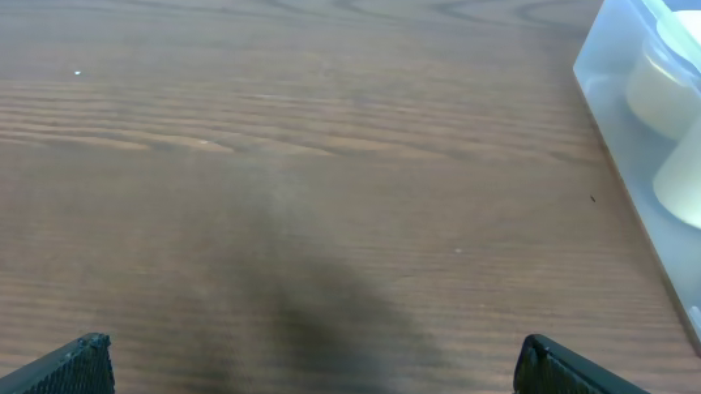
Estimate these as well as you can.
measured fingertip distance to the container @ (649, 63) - 32.3 centimetres.
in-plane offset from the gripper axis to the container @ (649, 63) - 22.9 centimetres right / 3.6 centimetres up.
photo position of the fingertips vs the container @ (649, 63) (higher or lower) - Lower.
